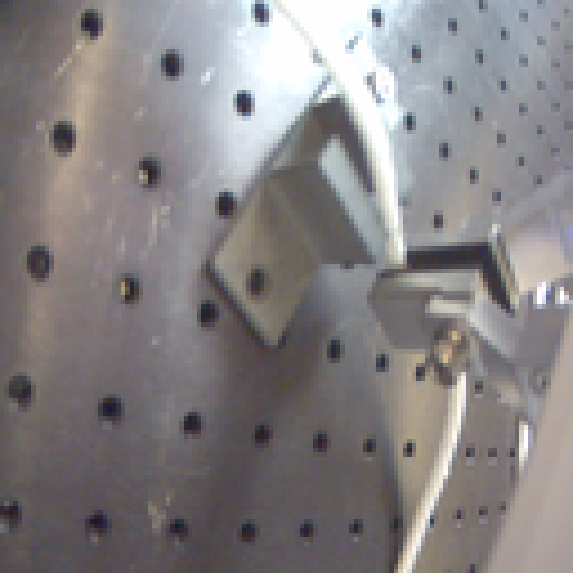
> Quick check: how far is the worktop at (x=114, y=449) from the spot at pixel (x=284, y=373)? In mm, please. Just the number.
56
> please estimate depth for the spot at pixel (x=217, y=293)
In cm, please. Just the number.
13.3
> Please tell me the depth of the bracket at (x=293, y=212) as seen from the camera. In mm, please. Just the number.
142
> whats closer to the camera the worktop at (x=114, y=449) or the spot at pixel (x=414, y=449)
worktop at (x=114, y=449)
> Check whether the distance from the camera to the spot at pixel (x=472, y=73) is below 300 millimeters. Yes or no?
yes
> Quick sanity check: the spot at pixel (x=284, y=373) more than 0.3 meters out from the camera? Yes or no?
no
